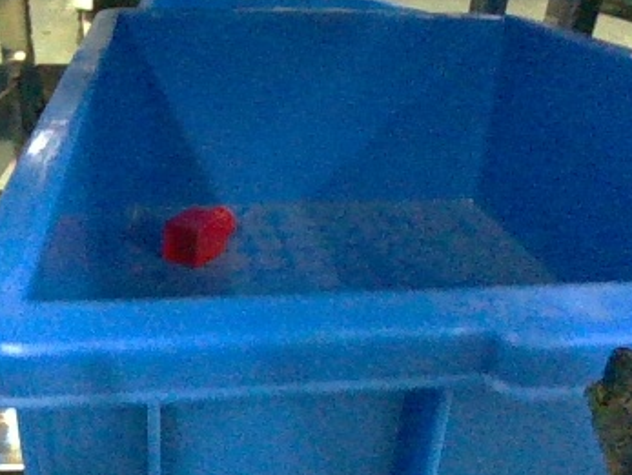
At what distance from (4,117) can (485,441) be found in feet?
2.75

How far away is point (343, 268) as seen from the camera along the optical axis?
1.840ft

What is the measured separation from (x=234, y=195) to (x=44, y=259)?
455 millimetres

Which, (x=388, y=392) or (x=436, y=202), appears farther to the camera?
(x=436, y=202)

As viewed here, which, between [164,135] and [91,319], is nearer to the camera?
[91,319]

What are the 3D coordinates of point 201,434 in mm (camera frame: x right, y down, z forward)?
(-28, 47, 176)

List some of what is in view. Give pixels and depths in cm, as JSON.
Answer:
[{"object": "red block", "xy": [197, 233], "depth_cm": 53.1}]

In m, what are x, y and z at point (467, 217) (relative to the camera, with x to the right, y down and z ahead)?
(0.130, -0.018, 0.656)

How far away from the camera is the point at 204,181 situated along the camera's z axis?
0.63 m

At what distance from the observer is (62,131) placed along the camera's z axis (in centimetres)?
27.1

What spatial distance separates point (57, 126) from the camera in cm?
27.5

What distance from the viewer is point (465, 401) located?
17.8 cm

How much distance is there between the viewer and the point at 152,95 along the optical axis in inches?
23.19

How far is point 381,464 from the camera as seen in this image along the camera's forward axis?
191mm

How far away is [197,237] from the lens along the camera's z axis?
532mm

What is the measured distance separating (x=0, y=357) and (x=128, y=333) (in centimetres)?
2.7

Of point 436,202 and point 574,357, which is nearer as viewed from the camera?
point 574,357

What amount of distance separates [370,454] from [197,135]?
46.3 cm
